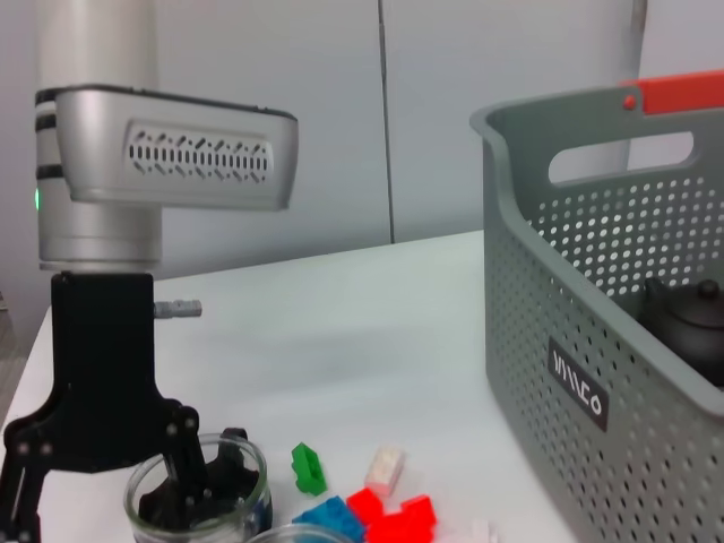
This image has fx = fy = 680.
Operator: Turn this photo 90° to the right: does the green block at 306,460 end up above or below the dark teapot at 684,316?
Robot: Above.
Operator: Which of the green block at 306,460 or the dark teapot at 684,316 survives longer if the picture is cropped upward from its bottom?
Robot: The dark teapot.
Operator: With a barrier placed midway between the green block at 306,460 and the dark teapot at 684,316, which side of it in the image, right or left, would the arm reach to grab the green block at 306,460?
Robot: Left.
